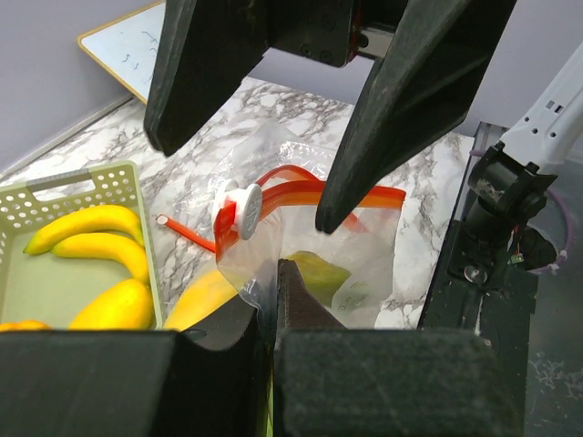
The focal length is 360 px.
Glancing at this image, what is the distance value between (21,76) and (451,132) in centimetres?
79.8

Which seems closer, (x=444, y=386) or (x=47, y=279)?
(x=444, y=386)

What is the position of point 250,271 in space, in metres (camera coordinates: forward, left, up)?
(0.111, 0.014, -0.015)

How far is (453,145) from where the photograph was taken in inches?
27.01

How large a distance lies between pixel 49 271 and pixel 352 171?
526 millimetres

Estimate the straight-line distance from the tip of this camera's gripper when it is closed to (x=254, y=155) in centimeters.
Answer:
52.9

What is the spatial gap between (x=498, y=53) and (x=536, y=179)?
344mm

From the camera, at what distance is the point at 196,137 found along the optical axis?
695mm

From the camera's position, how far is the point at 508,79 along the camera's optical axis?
0.648 metres

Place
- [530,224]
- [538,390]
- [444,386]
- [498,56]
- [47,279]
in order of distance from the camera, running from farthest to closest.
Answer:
[498,56]
[530,224]
[47,279]
[538,390]
[444,386]

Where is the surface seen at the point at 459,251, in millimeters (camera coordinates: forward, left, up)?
(507, -235, -40)

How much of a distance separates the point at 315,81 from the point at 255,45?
2.352ft

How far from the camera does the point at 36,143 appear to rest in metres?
0.673

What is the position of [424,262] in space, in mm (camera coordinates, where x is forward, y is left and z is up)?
(505, -184, -56)

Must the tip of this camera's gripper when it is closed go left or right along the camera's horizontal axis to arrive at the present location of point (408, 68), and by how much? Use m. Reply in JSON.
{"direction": "right", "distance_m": 0.035}

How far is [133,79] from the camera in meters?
0.699

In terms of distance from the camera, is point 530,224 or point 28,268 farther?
point 530,224

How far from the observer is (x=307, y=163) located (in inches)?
25.11

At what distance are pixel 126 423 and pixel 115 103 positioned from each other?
87.8 centimetres

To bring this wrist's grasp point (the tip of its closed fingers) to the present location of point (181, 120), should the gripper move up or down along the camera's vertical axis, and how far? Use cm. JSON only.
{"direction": "up", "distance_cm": 5.5}

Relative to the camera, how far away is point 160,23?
0.784 m

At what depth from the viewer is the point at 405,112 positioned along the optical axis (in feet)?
0.358

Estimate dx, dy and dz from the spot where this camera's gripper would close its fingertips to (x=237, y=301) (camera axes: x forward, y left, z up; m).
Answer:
(-0.052, 0.009, -0.003)

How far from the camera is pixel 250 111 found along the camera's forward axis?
75.6 cm

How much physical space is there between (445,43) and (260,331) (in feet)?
0.345

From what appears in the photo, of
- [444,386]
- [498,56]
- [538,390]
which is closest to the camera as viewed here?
[444,386]

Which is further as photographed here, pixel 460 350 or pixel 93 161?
pixel 93 161
